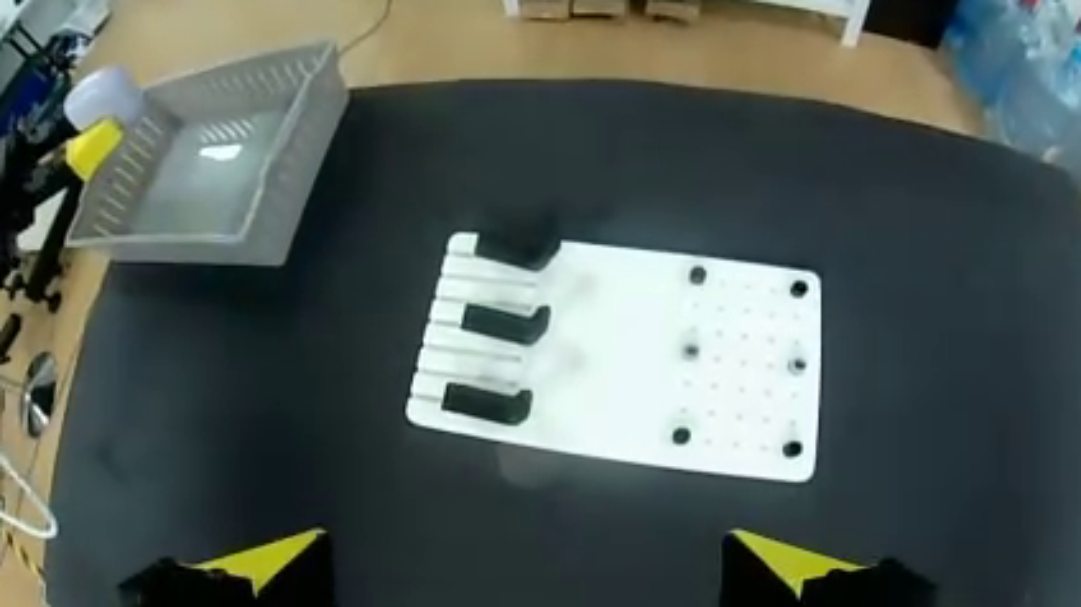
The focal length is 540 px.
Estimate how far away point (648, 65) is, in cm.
143.4
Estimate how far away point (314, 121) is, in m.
0.461
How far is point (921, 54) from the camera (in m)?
1.321
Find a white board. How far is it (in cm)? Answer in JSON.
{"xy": [659, 368], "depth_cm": 37.5}
